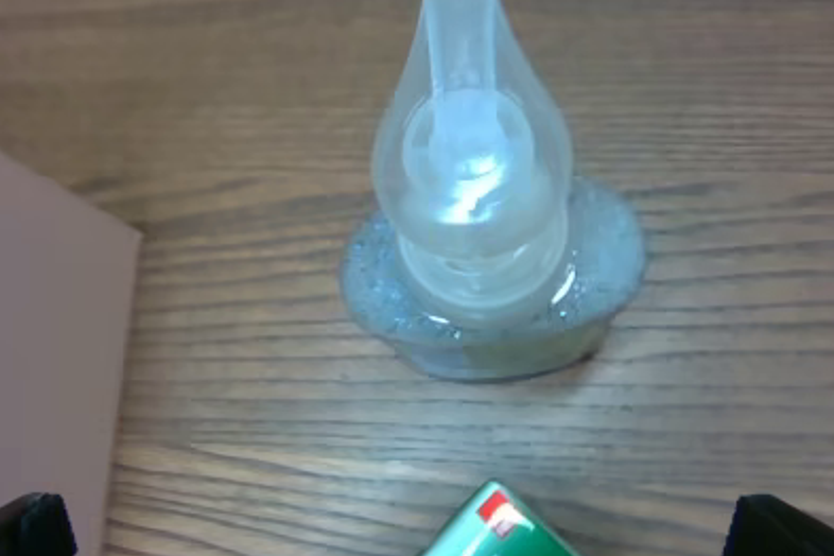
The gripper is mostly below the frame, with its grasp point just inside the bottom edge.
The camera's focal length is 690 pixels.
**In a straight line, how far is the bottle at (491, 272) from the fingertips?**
From the fingertips, the distance to the bottle at (491, 272) comes to 7.8 centimeters.

